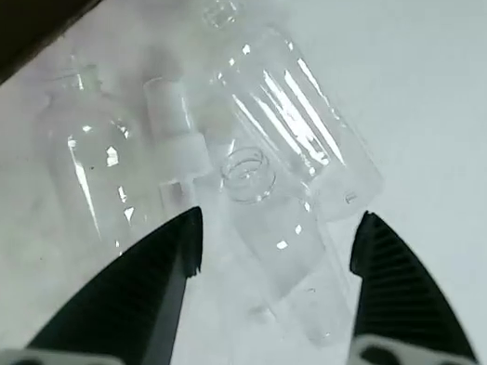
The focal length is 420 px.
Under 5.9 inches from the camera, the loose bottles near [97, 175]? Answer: no
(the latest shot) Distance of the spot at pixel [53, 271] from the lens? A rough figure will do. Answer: 8 inches
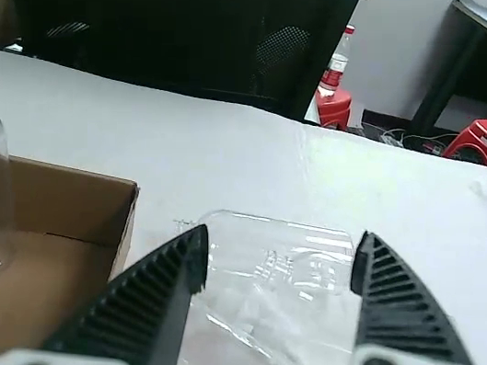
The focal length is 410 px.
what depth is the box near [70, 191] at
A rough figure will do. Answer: 9 inches
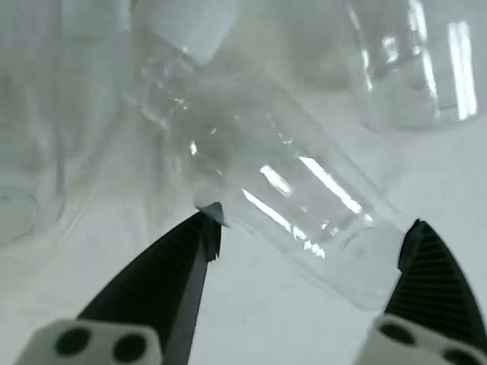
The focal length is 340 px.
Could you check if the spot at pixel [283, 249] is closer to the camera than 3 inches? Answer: no
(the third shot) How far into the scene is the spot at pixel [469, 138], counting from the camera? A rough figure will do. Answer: 6 inches
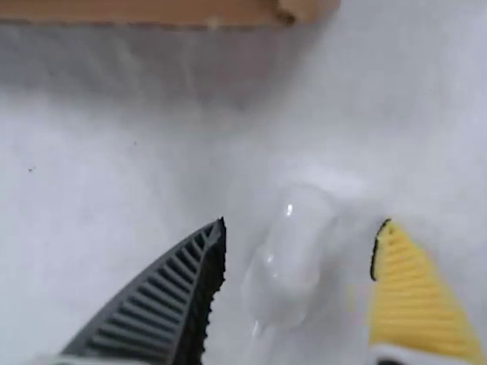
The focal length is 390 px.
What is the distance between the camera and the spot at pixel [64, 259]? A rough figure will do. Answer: 7 inches
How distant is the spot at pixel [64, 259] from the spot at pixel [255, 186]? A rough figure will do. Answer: 4 inches
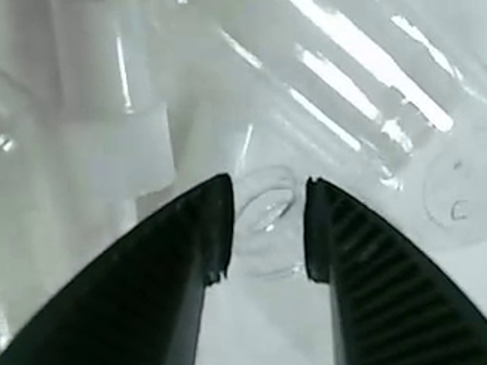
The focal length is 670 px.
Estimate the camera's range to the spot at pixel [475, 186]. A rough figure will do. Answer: 8 inches
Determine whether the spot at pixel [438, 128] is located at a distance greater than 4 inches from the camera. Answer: yes
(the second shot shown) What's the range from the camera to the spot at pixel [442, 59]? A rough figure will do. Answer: 87 inches
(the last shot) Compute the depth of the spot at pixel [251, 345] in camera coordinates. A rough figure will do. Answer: 8 inches
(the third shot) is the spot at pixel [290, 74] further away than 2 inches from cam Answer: yes
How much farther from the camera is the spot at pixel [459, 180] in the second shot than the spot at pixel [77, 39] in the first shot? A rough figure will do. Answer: 11 inches
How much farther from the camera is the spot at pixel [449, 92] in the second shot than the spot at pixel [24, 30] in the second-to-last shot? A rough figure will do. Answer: 80 inches
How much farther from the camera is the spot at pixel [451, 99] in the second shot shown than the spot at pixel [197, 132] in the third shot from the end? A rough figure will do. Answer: 81 inches
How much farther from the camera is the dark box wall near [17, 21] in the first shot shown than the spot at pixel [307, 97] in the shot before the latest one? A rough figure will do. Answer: 2 inches
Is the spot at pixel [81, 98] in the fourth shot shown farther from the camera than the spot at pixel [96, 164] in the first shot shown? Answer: no
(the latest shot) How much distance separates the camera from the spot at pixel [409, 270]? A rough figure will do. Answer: 4 inches
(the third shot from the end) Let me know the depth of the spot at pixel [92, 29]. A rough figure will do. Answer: 5 inches
